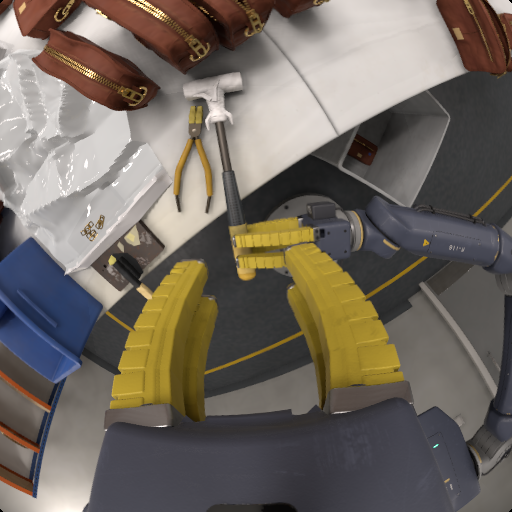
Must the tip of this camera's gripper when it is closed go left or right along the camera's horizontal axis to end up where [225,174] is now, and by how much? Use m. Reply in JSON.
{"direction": "left", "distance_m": 0.035}

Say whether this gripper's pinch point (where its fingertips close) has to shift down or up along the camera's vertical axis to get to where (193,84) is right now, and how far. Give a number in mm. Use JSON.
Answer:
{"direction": "up", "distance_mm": 247}

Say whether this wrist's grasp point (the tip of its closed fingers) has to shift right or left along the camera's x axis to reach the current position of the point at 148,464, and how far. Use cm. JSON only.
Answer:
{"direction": "left", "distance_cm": 2.2}

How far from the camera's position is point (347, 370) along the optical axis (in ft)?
0.184

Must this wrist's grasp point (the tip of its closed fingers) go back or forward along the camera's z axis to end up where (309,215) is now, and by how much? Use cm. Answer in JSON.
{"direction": "forward", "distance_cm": 16.4}

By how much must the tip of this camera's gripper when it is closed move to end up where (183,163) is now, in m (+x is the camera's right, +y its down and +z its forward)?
(-0.104, -0.158, 0.148)

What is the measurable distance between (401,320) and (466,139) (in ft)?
5.398

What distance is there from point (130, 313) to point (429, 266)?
2.600m

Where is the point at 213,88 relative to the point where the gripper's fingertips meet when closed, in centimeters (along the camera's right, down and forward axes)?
(-5.0, -23.6, 7.3)

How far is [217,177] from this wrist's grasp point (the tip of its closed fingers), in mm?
231

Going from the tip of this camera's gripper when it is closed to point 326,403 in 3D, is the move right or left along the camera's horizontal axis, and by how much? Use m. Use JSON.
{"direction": "right", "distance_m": 0.025}

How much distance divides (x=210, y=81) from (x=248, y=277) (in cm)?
28.7

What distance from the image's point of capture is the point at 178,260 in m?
1.280

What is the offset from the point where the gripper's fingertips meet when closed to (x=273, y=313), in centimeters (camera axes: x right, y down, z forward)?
(13.7, 41.7, 145.6)

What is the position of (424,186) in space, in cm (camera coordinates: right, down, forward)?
(113.6, -46.9, 110.0)

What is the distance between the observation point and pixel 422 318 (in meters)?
1.486

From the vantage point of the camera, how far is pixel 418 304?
62.86 inches

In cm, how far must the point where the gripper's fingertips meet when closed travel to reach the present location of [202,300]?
3.5

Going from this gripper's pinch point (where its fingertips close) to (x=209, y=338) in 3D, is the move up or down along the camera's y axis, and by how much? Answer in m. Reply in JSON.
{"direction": "down", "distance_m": 0.034}

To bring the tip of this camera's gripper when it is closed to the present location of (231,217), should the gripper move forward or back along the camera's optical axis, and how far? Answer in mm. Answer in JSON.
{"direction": "forward", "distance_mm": 145}
